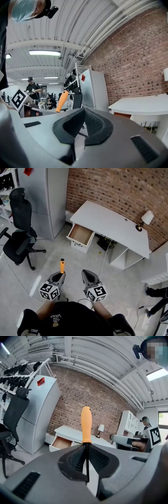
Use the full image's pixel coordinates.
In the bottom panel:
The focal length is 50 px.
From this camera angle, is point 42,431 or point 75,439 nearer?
point 75,439

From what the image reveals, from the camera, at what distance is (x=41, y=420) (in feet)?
2.49

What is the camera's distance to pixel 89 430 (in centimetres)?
10.6

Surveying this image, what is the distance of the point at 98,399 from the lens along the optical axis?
1450 mm

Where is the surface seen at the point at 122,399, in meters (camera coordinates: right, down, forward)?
(1.592, -0.862, 1.660)

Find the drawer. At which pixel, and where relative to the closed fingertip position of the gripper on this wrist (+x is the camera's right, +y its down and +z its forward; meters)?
(61, 442), offset (-0.424, 0.370, 0.721)

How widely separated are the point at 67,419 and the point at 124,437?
1311 millimetres

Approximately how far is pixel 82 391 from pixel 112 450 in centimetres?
156.9

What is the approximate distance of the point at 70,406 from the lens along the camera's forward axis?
1306 millimetres

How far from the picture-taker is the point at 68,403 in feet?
4.24

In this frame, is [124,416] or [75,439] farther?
[124,416]

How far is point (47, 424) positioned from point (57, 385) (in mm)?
922

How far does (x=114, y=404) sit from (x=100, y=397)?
24.41 inches

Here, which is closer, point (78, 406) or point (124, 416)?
point (78, 406)

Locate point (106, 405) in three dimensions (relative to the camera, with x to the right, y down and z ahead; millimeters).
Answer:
(741, -474, 1511)

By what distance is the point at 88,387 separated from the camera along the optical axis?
137.5 centimetres

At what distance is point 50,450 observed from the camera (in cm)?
58.2

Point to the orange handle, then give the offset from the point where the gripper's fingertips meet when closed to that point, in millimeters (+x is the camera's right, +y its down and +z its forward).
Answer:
[86,425], offset (-7, -42, -2)

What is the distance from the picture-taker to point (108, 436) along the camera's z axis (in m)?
1.57
